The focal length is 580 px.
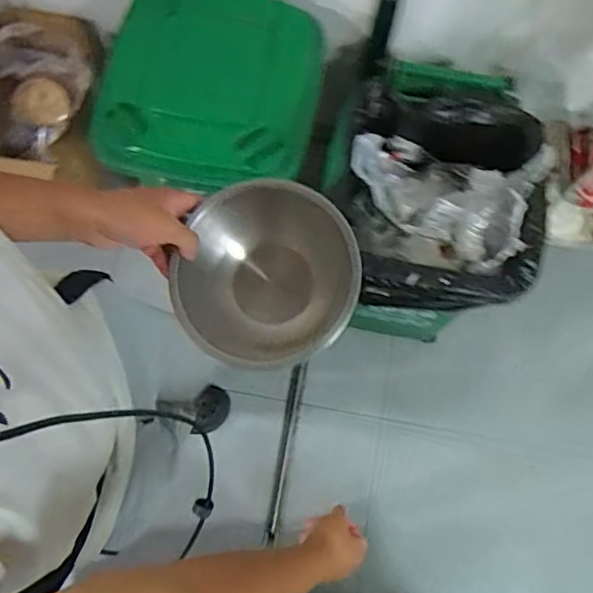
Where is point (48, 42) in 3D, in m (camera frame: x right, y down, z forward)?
(-0.637, -0.651, 1.497)

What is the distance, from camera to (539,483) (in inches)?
61.62

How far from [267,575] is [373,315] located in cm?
99.4

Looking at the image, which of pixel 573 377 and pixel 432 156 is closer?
pixel 432 156

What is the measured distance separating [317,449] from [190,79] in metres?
1.00

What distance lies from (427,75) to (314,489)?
1.06 meters

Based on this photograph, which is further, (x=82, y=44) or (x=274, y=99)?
(x=82, y=44)

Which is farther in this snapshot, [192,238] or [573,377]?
[573,377]

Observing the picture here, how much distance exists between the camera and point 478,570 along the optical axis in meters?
1.49

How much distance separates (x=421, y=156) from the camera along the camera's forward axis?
1.30 meters

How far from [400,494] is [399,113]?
98.0cm

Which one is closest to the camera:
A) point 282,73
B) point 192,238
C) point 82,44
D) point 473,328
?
point 192,238

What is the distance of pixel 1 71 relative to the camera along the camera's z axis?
59.16 inches

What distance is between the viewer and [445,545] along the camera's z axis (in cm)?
151.3

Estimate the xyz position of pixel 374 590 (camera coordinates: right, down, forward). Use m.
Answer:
(0.204, 0.764, 1.519)

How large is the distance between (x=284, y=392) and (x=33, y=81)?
105.5cm

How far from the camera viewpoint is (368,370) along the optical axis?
5.392 ft

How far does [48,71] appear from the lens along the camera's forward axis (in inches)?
59.43

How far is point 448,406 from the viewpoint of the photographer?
5.341ft

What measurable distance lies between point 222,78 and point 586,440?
1.34 meters

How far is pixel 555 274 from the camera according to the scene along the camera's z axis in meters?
1.71

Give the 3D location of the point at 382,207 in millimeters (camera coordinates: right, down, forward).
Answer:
(180, -187, 1221)

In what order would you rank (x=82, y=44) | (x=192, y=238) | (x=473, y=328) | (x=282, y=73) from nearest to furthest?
1. (x=192, y=238)
2. (x=282, y=73)
3. (x=82, y=44)
4. (x=473, y=328)
